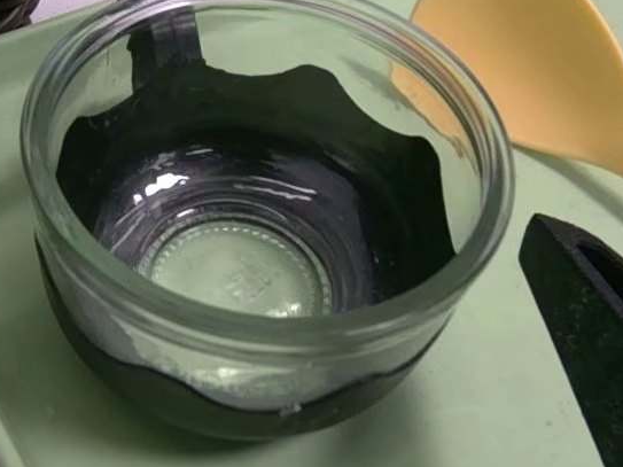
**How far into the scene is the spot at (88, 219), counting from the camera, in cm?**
14.1 cm

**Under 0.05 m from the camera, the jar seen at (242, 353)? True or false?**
False

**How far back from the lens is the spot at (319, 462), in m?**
0.139 m

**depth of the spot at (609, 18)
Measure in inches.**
9.6 in

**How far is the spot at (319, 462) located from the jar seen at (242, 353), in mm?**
49 mm

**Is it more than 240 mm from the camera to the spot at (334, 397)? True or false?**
False

